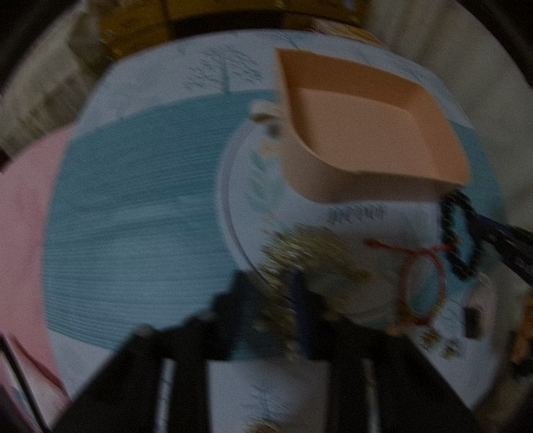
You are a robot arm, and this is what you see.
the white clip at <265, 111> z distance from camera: 130 millimetres
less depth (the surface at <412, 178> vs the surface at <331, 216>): The surface at <412, 178>
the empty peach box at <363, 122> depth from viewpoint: 165 millimetres
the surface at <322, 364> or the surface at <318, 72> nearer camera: The surface at <322, 364>
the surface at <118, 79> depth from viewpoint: 189 millimetres
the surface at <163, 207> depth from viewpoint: 141 millimetres
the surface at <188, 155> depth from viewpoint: 152 millimetres
